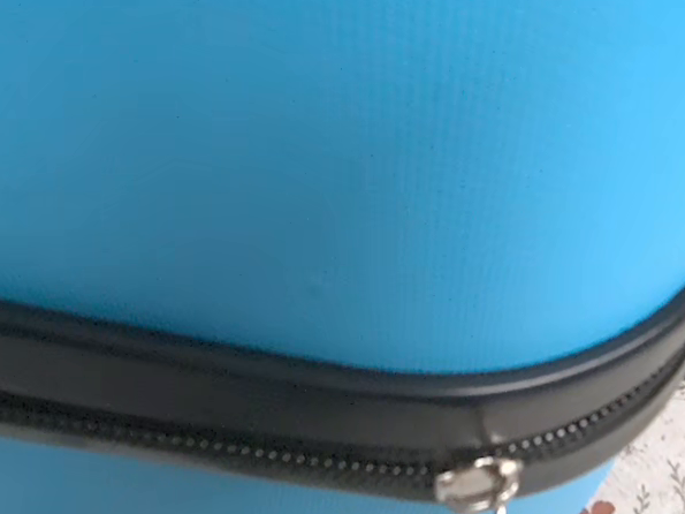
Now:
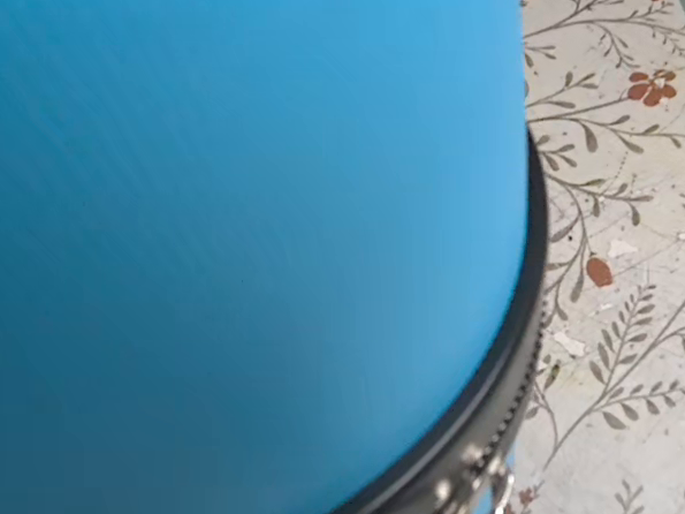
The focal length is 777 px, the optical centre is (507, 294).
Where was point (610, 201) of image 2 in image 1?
out of view
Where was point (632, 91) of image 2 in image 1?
out of view
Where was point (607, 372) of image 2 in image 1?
out of view
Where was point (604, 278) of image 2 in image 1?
out of view
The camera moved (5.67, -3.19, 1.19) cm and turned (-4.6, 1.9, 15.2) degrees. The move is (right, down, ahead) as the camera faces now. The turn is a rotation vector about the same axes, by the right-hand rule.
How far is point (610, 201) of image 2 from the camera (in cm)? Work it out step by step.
In image 1: out of view, so can't triangulate
Depth by eye ≈ 25.9 cm
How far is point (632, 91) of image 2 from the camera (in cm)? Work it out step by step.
In image 1: out of view, so can't triangulate
Depth by eye ≈ 28.4 cm
